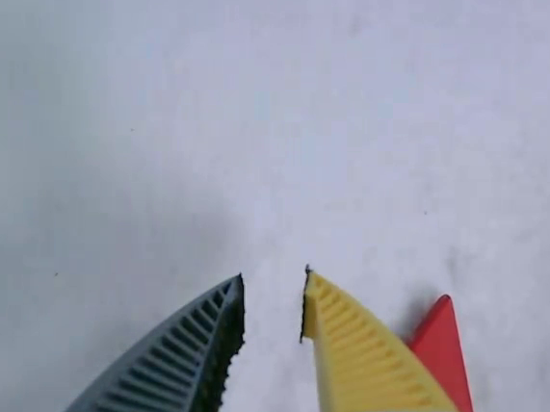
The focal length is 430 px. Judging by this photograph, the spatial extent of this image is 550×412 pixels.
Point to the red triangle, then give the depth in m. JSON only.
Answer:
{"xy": [440, 352], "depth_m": 0.153}

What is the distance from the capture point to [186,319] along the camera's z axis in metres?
0.104

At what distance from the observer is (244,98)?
0.608ft

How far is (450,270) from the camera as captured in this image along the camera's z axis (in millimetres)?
170

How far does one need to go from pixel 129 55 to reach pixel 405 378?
0.545ft

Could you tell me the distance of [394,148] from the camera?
0.182 metres

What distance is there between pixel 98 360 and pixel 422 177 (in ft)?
0.472

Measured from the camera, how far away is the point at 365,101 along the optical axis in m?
0.187

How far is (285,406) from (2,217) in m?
0.131

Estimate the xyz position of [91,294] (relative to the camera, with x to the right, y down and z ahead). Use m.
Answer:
(-0.070, 0.033, 0.164)

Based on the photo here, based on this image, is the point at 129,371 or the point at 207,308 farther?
the point at 207,308

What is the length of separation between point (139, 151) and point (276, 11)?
88 millimetres

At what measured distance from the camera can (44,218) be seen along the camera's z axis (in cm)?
17.0

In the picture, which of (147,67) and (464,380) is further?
(147,67)

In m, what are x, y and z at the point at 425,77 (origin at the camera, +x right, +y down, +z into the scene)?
(0.065, -0.055, 0.190)

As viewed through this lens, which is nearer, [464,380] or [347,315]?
[347,315]

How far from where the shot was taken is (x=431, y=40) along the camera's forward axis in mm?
195

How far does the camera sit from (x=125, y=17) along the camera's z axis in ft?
0.633
